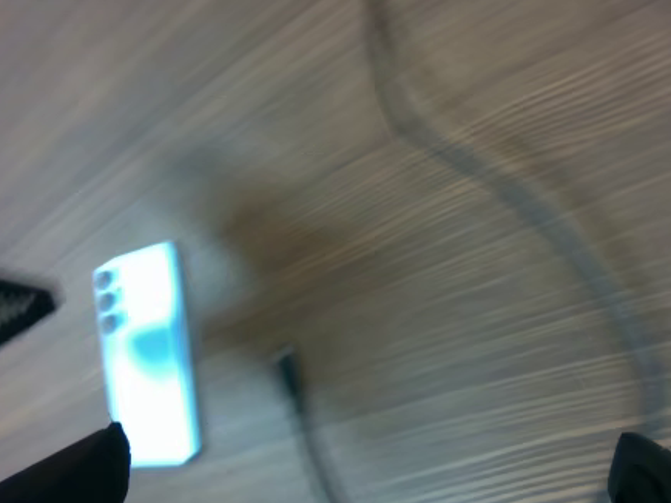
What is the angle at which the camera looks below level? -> 59°.
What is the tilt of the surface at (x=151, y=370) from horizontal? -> 0°.
